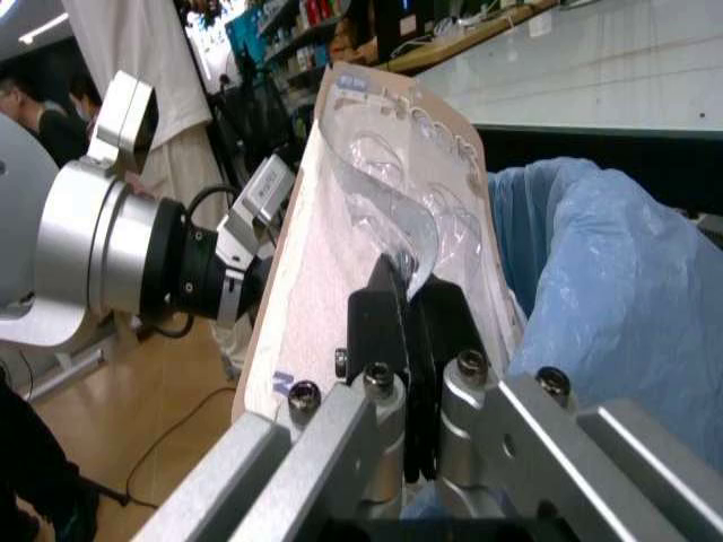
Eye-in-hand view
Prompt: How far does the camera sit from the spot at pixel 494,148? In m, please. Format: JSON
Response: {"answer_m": 0.365}

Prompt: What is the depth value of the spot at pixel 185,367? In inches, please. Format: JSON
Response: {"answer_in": 72.2}

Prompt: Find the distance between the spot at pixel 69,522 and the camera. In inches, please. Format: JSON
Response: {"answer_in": 48.2}

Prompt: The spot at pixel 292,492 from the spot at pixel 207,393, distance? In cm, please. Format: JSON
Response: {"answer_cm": 172.2}

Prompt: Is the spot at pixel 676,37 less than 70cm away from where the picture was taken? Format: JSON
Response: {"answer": true}

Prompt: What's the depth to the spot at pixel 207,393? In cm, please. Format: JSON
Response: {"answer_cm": 160.7}

